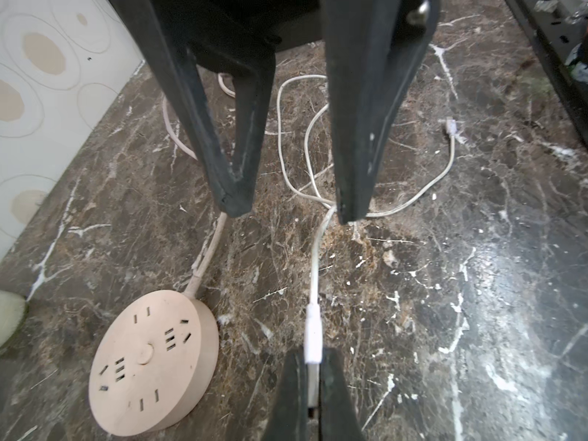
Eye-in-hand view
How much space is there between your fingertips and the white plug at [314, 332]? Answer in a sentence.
Measured at the fingertips, my distance to the white plug at [314, 332] is 1.2 centimeters.
